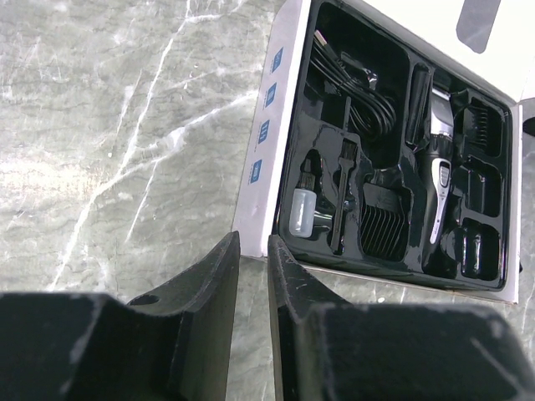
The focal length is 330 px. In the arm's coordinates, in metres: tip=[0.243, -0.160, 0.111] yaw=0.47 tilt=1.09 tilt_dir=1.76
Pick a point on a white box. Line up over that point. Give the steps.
White box: at (500, 70)
Spot straight below the gripper: (193, 243)
Error right in the picture ≈ 0.278 m
Error up in the picture ≈ 0.174 m
Picture right, in the arm's axes = (cos(yaw), sin(yaw)) = (cos(0.47), sin(0.47)) = (0.892, 0.453)
Picture up, in the arm's axes = (-sin(yaw), cos(yaw)) = (-0.453, 0.892)
Move = error right · picture right + error up · picture up = 0.278 · (0.892, 0.453) + 0.174 · (-0.453, 0.892) = (0.169, 0.281) m
Target = tip + move = (0.243, -0.160) + (0.169, 0.281) = (0.412, 0.121) m
Length of the move = √(0.169² + 0.281²) = 0.328 m
Lined up already (within 0.02 m)? 0.328 ≥ 0.02, so no
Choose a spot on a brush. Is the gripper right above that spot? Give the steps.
Brush: at (346, 160)
Spot straight below the gripper: (193, 243)
Error right in the picture ≈ 0.095 m
Error up in the picture ≈ 0.061 m
Picture right, in the arm's axes = (cos(yaw), sin(yaw)) = (cos(0.47), sin(0.47)) = (0.892, 0.453)
Picture up, in the arm's axes = (-sin(yaw), cos(yaw)) = (-0.453, 0.892)
Move = error right · picture right + error up · picture up = 0.095 · (0.892, 0.453) + 0.061 · (-0.453, 0.892) = (0.057, 0.097) m
Target = tip + move = (0.243, -0.160) + (0.057, 0.097) = (0.300, -0.063) m
Length of the move = √(0.057² + 0.097²) = 0.113 m
Lined up (within 0.02 m)? 0.113 ≥ 0.02, so no
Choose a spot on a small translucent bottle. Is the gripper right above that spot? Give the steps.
Small translucent bottle: at (303, 204)
Spot straight below the gripper: (193, 243)
Error right in the picture ≈ 0.058 m
Error up in the picture ≈ 0.026 m
Picture right, in the arm's axes = (cos(yaw), sin(yaw)) = (cos(0.47), sin(0.47)) = (0.892, 0.453)
Picture up, in the arm's axes = (-sin(yaw), cos(yaw)) = (-0.453, 0.892)
Move = error right · picture right + error up · picture up = 0.058 · (0.892, 0.453) + 0.026 · (-0.453, 0.892) = (0.040, 0.049) m
Target = tip + move = (0.243, -0.160) + (0.040, 0.049) = (0.283, -0.111) m
Length of the move = √(0.040² + 0.049²) = 0.063 m
Lined up (within 0.02 m)? 0.063 ≥ 0.02, so no
